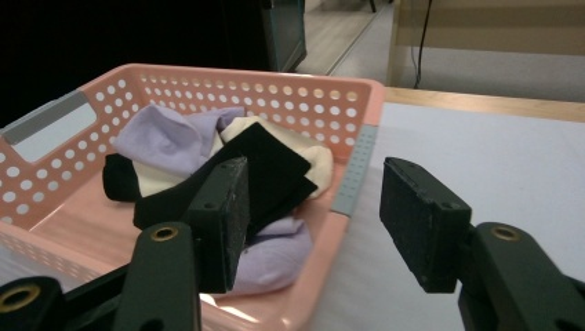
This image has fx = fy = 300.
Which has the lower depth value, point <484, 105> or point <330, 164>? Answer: point <330, 164>
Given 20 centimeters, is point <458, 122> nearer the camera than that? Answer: no
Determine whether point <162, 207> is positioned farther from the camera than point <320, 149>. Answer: no
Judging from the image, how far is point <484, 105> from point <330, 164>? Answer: 24.2 centimeters
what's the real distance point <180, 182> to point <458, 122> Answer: 29.5 centimeters
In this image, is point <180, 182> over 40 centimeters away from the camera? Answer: no
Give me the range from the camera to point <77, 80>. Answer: 103.8 centimeters
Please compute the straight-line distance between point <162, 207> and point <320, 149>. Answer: 14.8 centimeters
